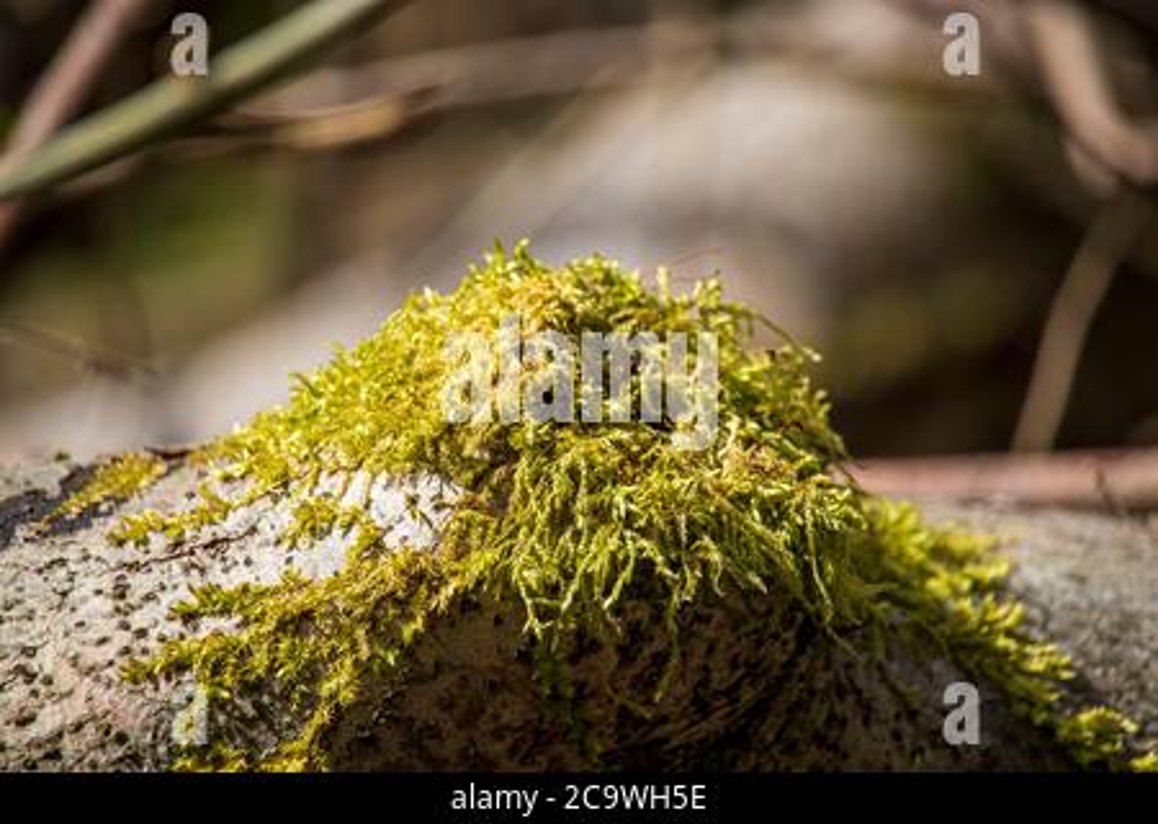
- What's the z-distance of the thin twig @ <1076, 318> from the camera, in millimeters? No need to be exact. Just the number.
= 446
- How far away does the moss clump sit from the point where this was shot, in millimeters? No need to be exact. Just the number.
= 226
